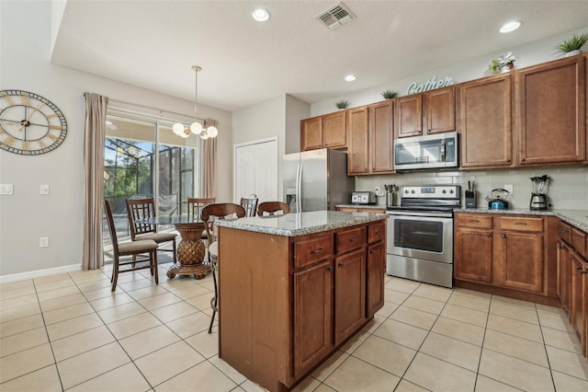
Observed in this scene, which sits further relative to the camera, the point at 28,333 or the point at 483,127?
the point at 483,127

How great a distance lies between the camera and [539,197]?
2863 millimetres

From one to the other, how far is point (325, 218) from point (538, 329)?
79.3 inches

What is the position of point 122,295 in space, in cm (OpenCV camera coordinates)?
(-183, 106, 282)

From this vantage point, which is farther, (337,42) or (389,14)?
(337,42)

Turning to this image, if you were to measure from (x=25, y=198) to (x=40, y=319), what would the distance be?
1957 mm

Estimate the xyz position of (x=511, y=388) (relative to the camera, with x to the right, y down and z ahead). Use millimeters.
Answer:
(1234, 1093, 1502)

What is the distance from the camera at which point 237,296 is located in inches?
63.1

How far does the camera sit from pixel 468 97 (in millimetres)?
3193

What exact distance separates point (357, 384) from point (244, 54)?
11.4 ft

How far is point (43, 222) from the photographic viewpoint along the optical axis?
351cm

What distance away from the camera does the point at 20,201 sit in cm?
335

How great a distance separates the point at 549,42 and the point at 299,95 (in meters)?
3.27

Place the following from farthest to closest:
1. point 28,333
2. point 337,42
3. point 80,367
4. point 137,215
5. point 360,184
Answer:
point 360,184, point 137,215, point 337,42, point 28,333, point 80,367

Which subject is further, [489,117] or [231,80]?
[231,80]

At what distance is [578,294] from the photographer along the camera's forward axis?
184cm

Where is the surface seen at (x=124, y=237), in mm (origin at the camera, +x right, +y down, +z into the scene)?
(-2855, 704, 4453)

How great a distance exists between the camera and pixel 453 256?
307 centimetres

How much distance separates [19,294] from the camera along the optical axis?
112 inches

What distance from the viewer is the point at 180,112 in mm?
4891

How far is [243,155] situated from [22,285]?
146 inches

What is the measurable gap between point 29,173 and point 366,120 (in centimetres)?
465

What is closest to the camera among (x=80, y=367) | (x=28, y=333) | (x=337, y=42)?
(x=80, y=367)
